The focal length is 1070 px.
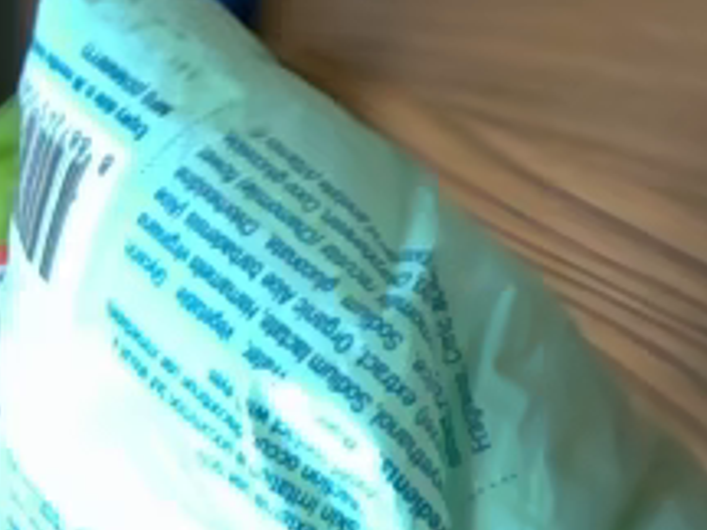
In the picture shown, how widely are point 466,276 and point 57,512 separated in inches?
1.84

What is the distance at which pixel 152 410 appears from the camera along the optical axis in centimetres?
9.4

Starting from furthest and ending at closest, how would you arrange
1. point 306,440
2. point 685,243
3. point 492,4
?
point 492,4, point 685,243, point 306,440

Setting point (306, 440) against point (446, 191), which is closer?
point (306, 440)

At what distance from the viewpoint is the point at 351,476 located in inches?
3.23

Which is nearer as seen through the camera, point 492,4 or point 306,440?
point 306,440

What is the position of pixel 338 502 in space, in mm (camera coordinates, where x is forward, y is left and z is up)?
(83, 1, -18)

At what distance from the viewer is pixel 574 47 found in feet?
0.819

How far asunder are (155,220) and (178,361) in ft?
0.041

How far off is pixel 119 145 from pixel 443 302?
33 mm

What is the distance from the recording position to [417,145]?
0.310 m

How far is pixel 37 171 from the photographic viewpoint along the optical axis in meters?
0.106

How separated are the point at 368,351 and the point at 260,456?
0.040 feet

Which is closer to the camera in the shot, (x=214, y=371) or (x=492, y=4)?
(x=214, y=371)

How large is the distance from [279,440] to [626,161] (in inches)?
6.58

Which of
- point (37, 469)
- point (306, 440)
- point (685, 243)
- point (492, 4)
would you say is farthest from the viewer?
point (492, 4)

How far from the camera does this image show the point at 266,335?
0.088 meters

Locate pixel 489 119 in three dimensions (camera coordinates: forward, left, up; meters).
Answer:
(0.279, -0.036, 0.038)

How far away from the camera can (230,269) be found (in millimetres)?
91

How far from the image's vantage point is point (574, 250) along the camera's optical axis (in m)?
0.251

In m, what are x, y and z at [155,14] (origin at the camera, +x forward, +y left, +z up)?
(0.107, 0.018, 0.023)

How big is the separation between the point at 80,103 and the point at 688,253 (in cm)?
15.0

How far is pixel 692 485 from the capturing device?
8.6 cm
